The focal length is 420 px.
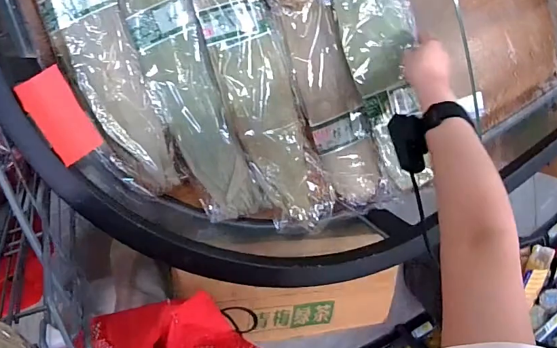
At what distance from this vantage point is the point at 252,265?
467 mm

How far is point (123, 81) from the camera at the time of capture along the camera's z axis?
1.659 feet

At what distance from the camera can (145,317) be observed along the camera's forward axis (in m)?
0.501

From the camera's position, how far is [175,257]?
433 mm

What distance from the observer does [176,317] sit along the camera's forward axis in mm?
488

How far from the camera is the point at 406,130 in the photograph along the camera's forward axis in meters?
0.453

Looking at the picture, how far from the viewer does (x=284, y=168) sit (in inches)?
22.69

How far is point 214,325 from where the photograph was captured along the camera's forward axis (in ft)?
1.581

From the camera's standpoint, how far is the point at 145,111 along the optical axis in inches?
20.50
